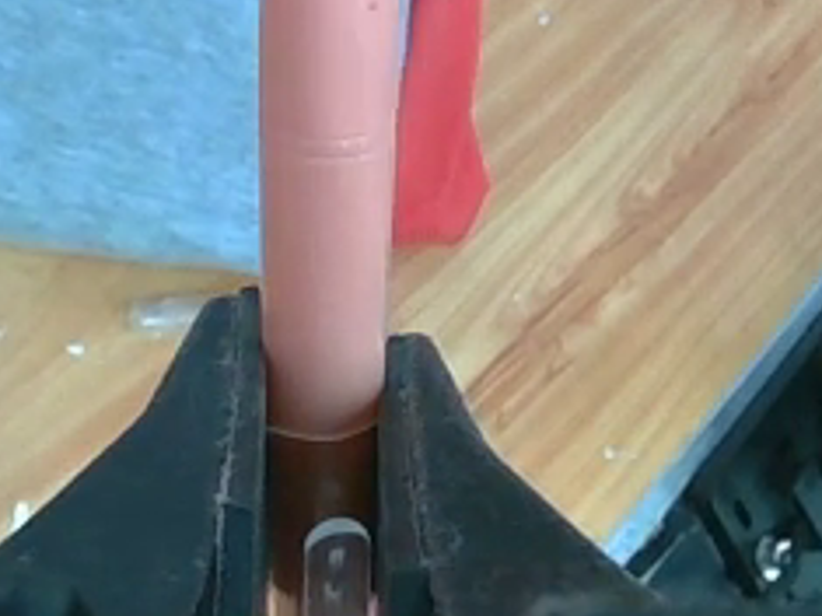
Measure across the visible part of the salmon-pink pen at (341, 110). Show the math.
Physical span ≈ 1.1 cm
Opposite edges: (260, 110), (393, 110)
Apparent span = 393 - 260 = 133 px
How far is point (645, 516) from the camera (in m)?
0.439
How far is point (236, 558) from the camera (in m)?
0.091
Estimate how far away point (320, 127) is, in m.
0.109
